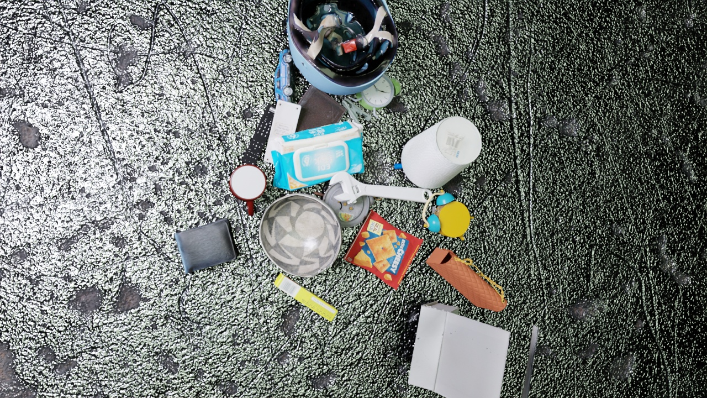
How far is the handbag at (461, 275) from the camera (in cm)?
116.2
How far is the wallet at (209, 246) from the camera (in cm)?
105.8
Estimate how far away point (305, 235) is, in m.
1.034
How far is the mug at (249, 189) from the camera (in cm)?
105.2
